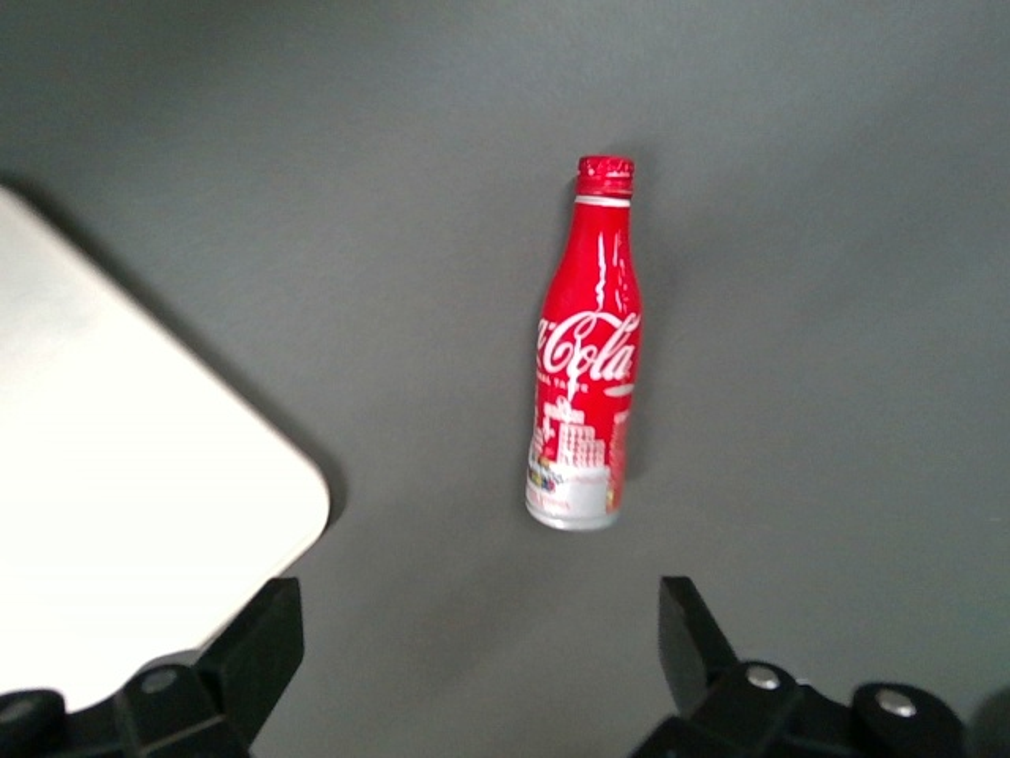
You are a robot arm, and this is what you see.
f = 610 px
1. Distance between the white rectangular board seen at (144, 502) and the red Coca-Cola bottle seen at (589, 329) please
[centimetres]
28.5 cm
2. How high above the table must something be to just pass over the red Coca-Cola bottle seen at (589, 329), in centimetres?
5.3 cm
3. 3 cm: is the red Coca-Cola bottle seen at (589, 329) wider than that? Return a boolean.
true
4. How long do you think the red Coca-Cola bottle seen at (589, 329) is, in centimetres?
18.5 cm
